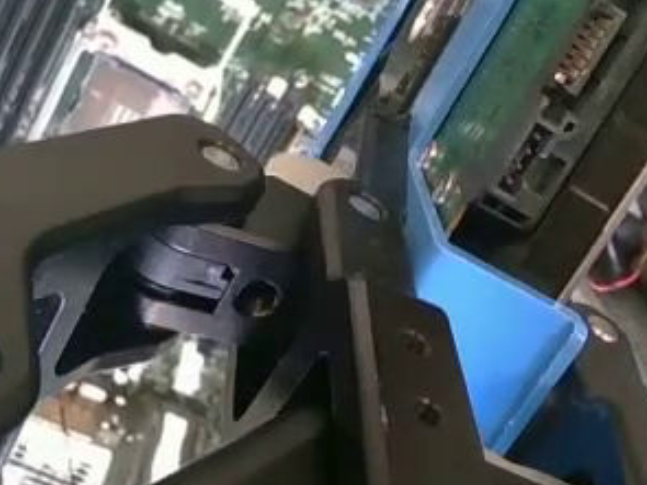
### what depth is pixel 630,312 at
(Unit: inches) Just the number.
17.2

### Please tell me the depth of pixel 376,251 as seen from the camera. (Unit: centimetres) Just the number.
11.1

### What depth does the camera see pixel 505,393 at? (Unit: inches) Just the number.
4.9

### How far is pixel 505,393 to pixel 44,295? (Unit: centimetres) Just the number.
6.5

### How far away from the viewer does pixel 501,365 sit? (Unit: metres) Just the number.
0.124

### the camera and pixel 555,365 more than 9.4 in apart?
no

